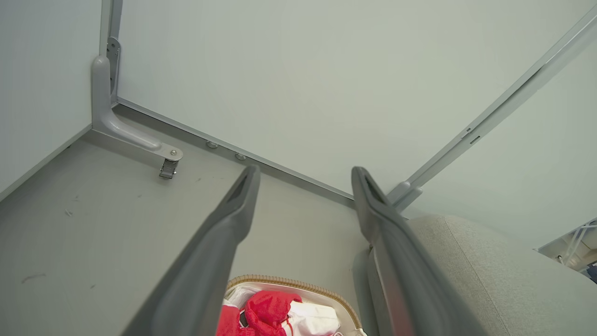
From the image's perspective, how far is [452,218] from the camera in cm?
59.5

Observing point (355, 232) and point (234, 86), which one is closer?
point (234, 86)

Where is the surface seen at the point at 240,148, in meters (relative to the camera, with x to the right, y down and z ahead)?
(-0.199, -0.098, 0.751)

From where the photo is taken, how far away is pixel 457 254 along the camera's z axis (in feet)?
1.641

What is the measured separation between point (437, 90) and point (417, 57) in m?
0.123

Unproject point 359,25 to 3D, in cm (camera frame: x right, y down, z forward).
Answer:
(14.2, -36.2, 52.9)

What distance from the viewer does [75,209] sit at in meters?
0.471

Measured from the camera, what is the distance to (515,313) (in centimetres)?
39.9

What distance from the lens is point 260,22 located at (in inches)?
20.58

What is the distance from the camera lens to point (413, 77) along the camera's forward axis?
0.608m

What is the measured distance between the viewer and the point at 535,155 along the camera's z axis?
774 mm

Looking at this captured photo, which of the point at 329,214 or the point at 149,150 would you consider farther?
the point at 329,214

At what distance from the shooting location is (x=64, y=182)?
0.493 metres

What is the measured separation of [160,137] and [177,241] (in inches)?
14.76

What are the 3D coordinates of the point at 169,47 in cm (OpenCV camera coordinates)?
(-33.2, -32.9, 55.3)

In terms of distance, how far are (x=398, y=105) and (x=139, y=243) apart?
2.500 feet

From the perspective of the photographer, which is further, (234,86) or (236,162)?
(236,162)

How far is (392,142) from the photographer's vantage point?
0.741 meters

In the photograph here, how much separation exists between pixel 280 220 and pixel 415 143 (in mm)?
515

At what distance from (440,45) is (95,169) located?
3.060ft

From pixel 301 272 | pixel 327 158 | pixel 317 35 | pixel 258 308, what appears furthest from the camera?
pixel 327 158

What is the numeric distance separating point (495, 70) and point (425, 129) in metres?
0.230

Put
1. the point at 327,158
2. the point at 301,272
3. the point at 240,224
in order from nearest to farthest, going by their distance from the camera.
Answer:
1. the point at 240,224
2. the point at 301,272
3. the point at 327,158
